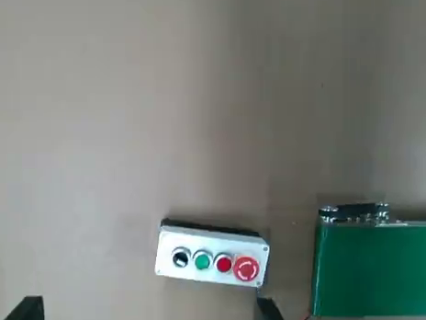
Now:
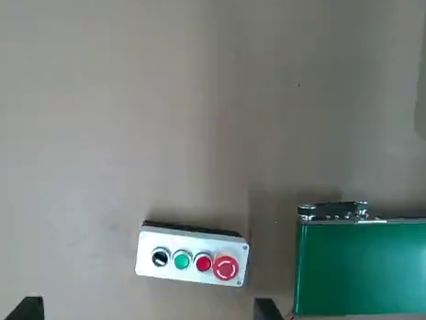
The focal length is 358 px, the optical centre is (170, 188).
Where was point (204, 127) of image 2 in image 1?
[225, 126]
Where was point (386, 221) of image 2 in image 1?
[407, 224]
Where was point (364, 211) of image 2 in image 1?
[384, 214]
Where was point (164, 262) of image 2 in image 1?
[185, 263]
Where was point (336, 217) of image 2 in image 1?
[357, 219]
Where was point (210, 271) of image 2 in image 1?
[231, 272]
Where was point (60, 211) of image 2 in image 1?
[77, 208]
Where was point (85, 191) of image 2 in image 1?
[104, 189]
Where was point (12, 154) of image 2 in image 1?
[30, 150]
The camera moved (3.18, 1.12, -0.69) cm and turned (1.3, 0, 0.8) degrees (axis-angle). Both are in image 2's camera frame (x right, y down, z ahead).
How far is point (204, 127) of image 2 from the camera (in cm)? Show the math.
In image 1: (225, 126)
Lens distortion: small
With the camera's turn undone = (225, 126) rotated by (-1.3, 0, -0.8) degrees = (224, 134)
Shift in x = 224 − 204 = 20 px
Pixels from centre = 224 − 170 = 54 px
Depth = (focal length × move right − pixels from centre × move ahead) / shift = (358 × 3.18 − 54 × (-0.69)) / 20 = (1138.44 − (-37.26)) / 20 = 1175.7 / 20 = 58.8 cm
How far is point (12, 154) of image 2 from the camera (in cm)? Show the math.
In image 1: (30, 150)
Lens distortion: small
With the camera's turn undone = (30, 150) rotated by (-1.3, 0, -0.8) degrees = (30, 160)
Shift in x = 30 − 12 = 18 px
Pixels from centre = 30 − 170 = -140 px
Depth = (focal length × move right − pixels from centre × move ahead) / shift = (358 × 3.18 − (-140) × (-0.69)) / 18 = (1138.44 − 96.6) / 18 = 1041.84 / 18 = 57.9 cm
